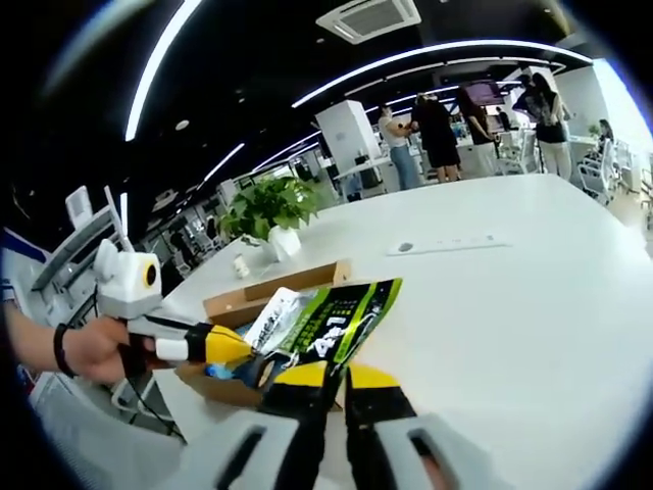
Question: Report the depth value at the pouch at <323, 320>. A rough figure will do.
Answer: It's about 16 cm away.

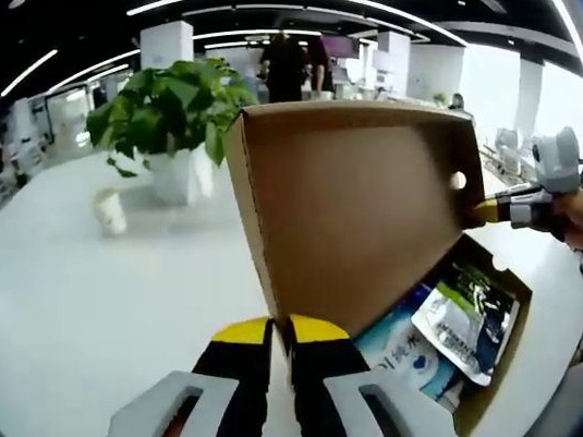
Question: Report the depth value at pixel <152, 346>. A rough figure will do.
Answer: It's about 21 cm away.

